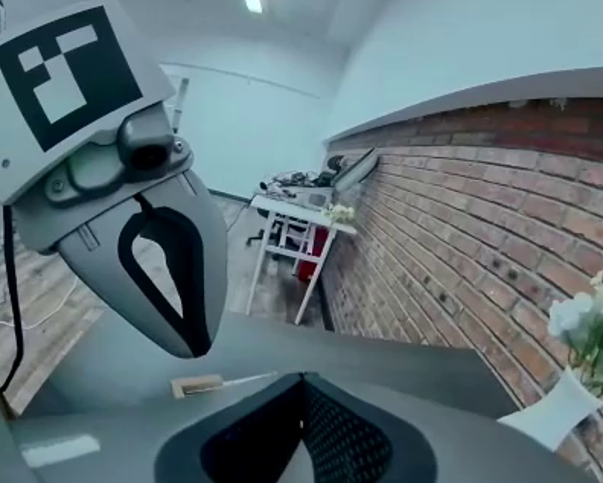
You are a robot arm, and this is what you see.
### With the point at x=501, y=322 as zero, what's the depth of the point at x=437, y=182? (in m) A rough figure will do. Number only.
0.4

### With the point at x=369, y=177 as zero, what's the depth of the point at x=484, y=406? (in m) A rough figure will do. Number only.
-1.3

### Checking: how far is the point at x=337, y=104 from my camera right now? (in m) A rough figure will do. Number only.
3.1

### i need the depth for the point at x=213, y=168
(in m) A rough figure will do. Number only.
3.8

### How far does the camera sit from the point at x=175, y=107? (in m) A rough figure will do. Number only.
3.5

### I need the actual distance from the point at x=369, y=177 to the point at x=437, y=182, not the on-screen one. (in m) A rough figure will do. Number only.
0.8

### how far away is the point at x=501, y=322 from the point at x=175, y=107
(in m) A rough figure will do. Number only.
4.7

